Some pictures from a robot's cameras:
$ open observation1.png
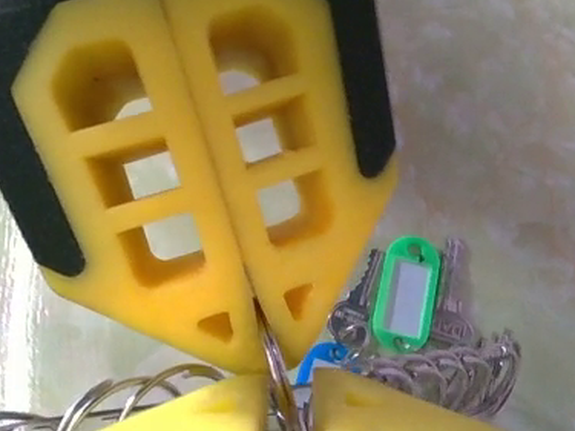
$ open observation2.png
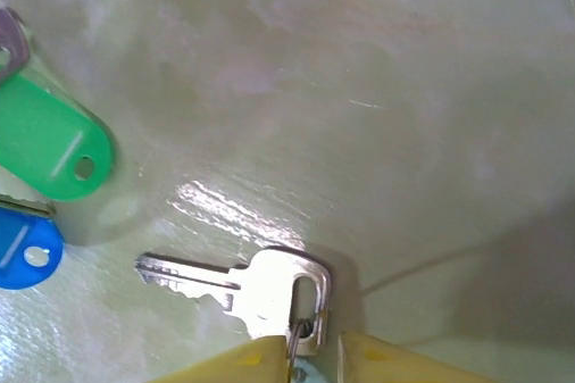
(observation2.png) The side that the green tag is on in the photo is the left.
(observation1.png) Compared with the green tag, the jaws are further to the left in the image.
